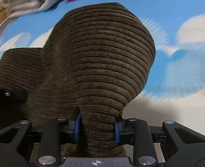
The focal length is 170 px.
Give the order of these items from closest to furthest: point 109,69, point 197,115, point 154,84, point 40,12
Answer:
point 109,69, point 197,115, point 154,84, point 40,12

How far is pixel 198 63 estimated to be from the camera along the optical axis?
1.255 feet

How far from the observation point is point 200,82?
349mm

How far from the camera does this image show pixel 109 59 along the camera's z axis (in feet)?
0.405

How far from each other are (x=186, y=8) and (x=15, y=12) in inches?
47.72

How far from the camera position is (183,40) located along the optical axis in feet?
1.454

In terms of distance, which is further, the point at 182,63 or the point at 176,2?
the point at 176,2

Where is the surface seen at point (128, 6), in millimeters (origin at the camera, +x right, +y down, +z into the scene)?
(111, -323, 664)

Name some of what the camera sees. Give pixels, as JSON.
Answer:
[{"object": "pants", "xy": [99, 60]}]

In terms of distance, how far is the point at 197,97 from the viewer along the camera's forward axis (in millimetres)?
333

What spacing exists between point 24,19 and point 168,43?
3.325ft

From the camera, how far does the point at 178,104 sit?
34.1 centimetres

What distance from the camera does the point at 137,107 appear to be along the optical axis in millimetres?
376

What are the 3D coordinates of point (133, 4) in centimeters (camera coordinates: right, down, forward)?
(13.3, -33.0, 65.8)

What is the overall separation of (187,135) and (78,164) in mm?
58

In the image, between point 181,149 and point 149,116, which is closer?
point 181,149

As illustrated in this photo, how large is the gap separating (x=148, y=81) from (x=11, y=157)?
0.385m

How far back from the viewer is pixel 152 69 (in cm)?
42.6
